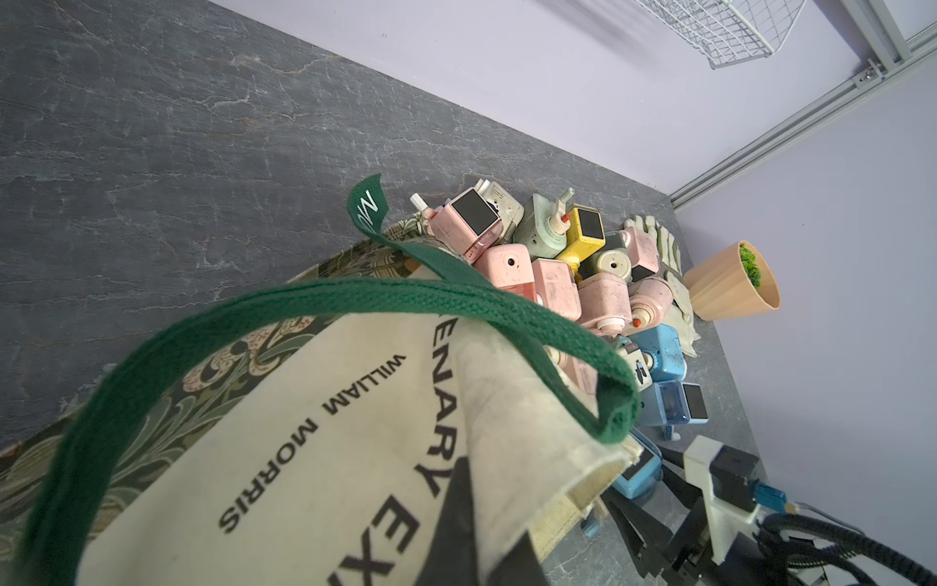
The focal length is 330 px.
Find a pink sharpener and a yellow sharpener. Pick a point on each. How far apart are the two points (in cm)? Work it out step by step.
Pink sharpener: pixel (558, 294), depth ~ 40.0 cm
Yellow sharpener: pixel (583, 235), depth ~ 43.9 cm
Offset across the image ~ 8.6 cm
Depth offset = 43.9 - 40.0 = 3.9 cm
Straight-line distance = sqrt(offset across the image**2 + depth offset**2) = sqrt(8.6**2 + 3.9**2) = 9.4 cm
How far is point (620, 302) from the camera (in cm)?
44.5
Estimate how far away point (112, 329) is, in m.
0.250
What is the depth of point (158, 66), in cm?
33.2
